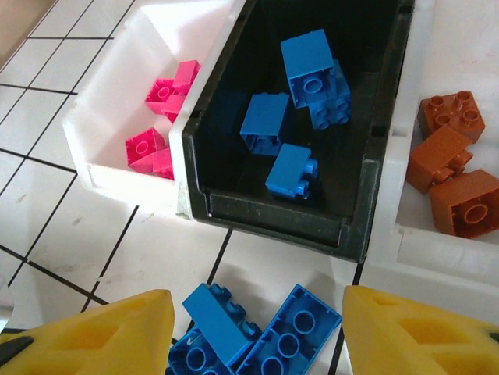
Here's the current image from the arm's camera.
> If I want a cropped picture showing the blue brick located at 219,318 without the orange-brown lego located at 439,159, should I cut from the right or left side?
right
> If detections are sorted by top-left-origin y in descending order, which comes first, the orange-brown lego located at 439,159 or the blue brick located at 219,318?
the blue brick
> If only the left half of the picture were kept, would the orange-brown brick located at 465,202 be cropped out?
yes
